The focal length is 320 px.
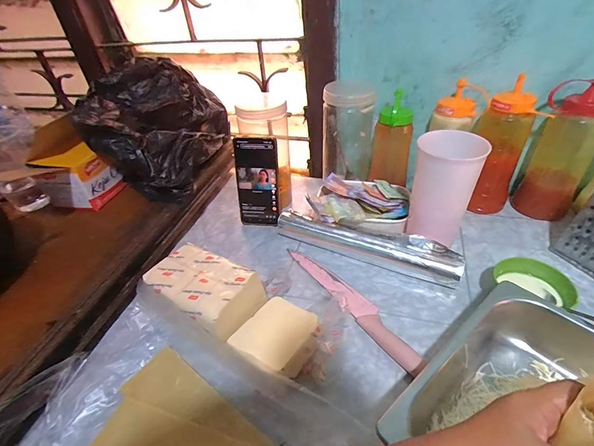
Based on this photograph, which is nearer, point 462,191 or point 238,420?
point 238,420

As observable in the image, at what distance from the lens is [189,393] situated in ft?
1.222

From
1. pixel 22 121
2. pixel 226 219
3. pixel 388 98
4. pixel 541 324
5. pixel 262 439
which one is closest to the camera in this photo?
pixel 262 439

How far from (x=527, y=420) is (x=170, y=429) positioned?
1.089 ft

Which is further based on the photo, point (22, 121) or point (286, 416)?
point (22, 121)

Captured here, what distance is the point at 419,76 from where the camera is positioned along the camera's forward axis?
1.841ft

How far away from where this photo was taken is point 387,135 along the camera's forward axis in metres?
0.589

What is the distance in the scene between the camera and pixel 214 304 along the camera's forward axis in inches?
15.20

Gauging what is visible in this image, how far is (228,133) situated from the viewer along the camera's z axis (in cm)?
71.1

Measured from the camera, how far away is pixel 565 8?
454 millimetres

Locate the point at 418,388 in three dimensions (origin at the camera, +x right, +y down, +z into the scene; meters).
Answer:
(0.119, 0.163, 0.315)

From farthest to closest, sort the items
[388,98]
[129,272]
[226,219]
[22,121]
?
1. [22,121]
2. [226,219]
3. [388,98]
4. [129,272]

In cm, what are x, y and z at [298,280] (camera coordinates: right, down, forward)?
(0.3, 9.1, 50.5)

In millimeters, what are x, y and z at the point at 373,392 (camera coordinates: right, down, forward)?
(89, 198, 372)

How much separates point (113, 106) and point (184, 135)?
0.403 ft

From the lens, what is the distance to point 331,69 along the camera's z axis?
0.601 m

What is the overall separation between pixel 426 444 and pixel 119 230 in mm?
492

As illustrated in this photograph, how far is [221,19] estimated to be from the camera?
635 millimetres

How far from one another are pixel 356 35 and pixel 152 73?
0.374 metres

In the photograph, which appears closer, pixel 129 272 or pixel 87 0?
pixel 129 272

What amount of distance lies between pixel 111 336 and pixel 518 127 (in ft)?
2.296

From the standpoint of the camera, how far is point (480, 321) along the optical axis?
0.372 metres

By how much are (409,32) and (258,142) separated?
30.9 cm
